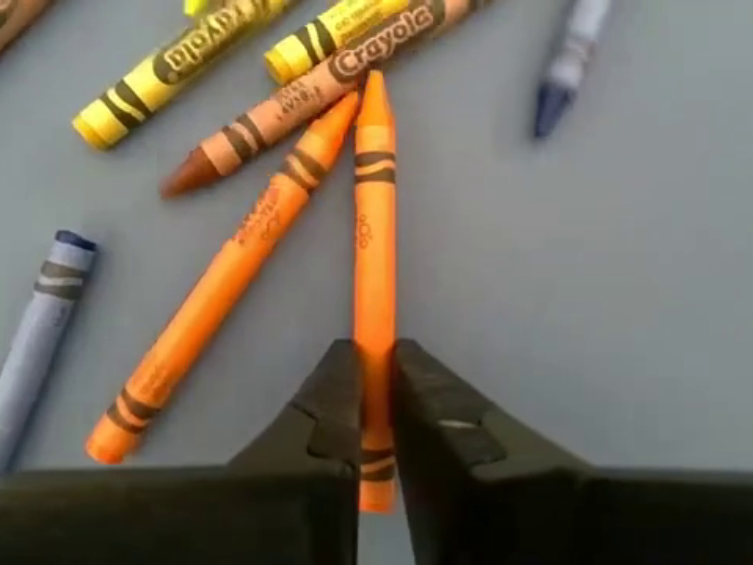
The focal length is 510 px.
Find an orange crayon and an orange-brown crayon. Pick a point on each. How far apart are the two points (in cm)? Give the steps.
Orange crayon: at (375, 123), depth ≈ 10.6 cm
Orange-brown crayon: at (236, 264), depth ≈ 10.4 cm
Gap in the image plane ≈ 4.1 cm
Depth gap = 10.6 − 10.4 = 0.2 cm
Distance = √(gap in the image plane² + depth gap²) = √(4.1² + 0.2²) = 4.1 cm
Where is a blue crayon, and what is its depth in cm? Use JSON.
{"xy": [58, 284], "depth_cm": 10.3}
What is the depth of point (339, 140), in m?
0.110
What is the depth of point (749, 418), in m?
0.110
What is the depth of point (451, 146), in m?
0.113
